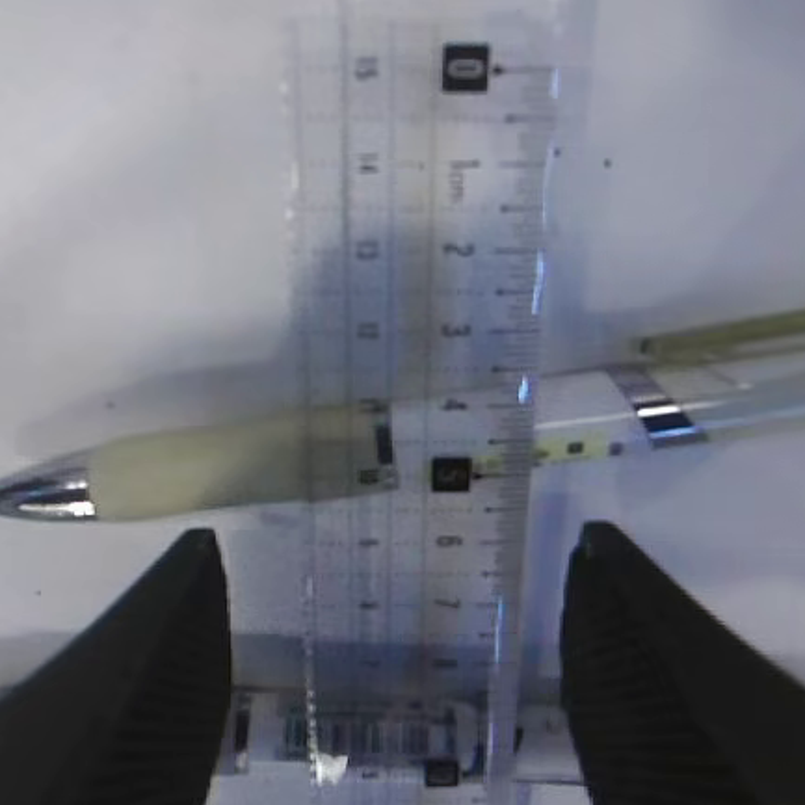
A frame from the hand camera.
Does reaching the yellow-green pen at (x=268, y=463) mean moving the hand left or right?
Left
